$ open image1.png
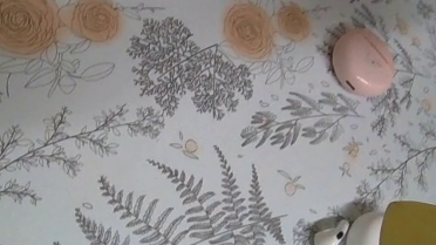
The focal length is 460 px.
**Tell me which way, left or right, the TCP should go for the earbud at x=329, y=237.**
Right

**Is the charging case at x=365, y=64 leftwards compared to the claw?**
No

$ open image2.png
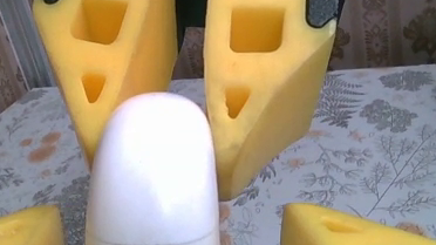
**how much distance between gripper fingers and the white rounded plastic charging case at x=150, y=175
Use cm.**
Approx. 3.2 centimetres

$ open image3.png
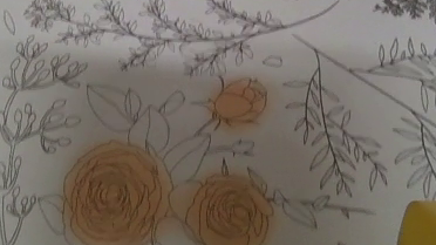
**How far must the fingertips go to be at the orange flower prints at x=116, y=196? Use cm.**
Approx. 7.3 centimetres

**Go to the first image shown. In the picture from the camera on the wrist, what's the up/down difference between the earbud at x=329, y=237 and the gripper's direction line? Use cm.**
Down 14.4 centimetres

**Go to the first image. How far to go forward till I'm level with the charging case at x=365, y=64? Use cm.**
Approx. 21.4 centimetres

